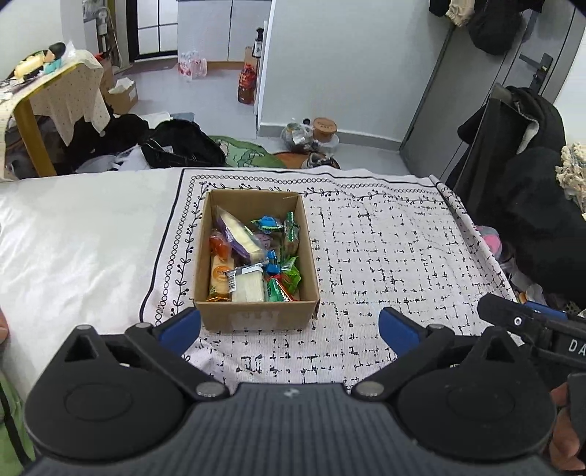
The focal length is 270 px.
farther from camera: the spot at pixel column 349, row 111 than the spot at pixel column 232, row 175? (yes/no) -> Yes.
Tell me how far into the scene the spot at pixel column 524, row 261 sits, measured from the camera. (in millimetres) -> 469 mm.
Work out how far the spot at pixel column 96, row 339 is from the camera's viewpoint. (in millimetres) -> 70 mm.
